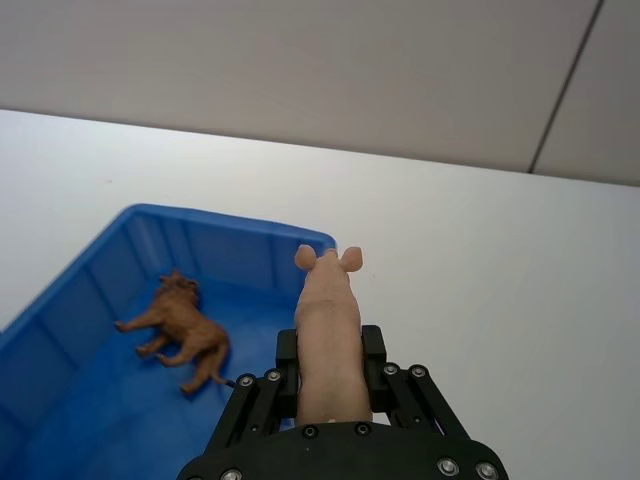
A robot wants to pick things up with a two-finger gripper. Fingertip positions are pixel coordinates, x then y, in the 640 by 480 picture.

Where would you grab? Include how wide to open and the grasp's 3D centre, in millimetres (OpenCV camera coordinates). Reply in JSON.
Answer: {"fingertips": [[146, 379], [216, 313]], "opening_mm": 69, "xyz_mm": [-102, 79, 298]}

